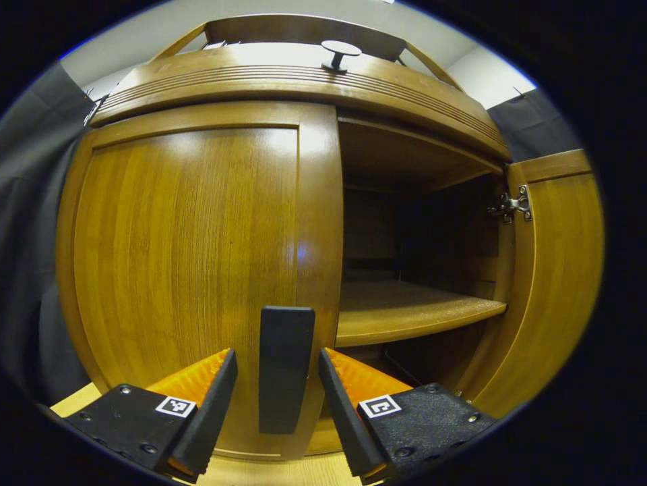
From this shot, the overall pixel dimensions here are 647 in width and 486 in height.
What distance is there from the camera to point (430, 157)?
0.242m

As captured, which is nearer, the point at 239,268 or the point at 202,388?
the point at 202,388

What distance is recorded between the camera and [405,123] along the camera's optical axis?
0.598ft

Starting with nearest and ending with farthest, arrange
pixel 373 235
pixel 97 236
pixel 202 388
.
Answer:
pixel 202 388, pixel 97 236, pixel 373 235

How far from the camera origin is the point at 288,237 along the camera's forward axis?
0.480ft

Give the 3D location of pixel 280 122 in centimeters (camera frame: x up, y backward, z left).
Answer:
(10.9, -14.5, 2.9)

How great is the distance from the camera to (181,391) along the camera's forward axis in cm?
6.2

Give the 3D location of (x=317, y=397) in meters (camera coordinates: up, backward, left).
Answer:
(-0.143, -0.134, -0.003)

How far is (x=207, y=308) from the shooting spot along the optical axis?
0.132m

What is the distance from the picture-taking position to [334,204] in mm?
153

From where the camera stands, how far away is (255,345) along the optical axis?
138 mm

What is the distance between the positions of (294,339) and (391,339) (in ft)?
0.381

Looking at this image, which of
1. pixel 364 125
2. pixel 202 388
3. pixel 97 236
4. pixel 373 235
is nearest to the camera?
pixel 202 388

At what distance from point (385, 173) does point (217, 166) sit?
0.301 metres

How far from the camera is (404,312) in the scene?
24.4 centimetres

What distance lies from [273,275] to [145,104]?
8.93 inches

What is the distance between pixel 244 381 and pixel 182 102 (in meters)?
0.289

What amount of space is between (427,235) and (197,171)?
442mm

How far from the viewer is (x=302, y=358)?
0.362 feet

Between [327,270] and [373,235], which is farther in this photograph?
[373,235]

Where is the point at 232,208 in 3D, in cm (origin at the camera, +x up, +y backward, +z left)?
(2.7, -13.8, 6.3)

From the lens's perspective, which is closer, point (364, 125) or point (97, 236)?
point (97, 236)

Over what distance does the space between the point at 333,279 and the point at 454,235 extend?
1.028 ft
